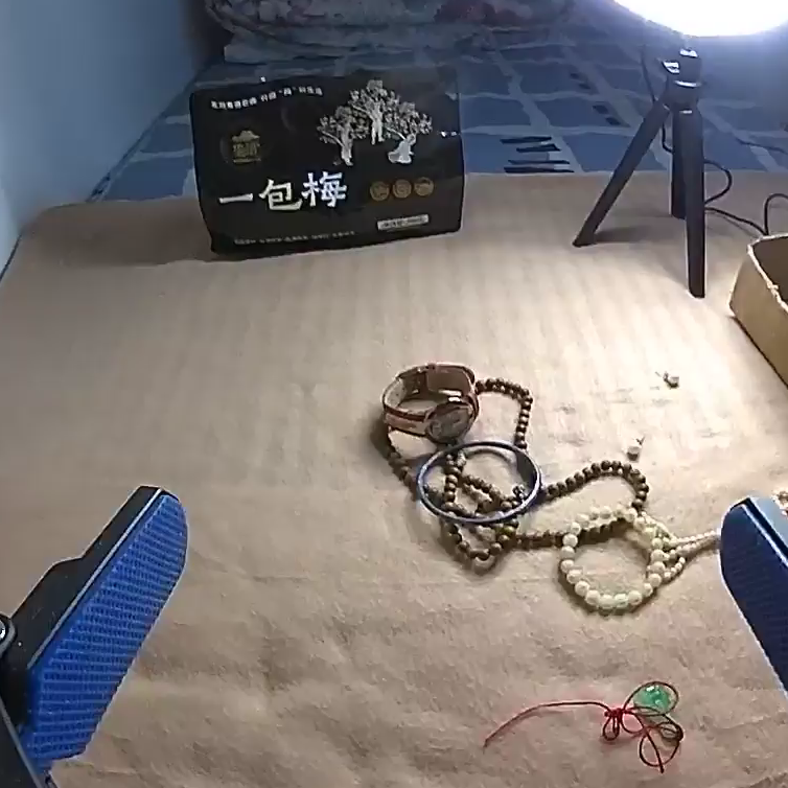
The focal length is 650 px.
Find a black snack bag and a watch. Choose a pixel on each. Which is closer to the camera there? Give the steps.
Black snack bag: pixel (302, 161), depth ~ 53.3 cm
Watch: pixel (447, 415), depth ~ 38.2 cm
Compare the depths: 38.2 < 53.3
Closer: watch
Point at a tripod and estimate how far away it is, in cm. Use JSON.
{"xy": [680, 105], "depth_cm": 48.4}
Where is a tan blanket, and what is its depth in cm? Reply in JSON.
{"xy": [308, 703], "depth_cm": 26.1}
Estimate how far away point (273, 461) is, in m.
0.381
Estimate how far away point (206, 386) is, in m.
0.432
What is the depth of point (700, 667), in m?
0.268
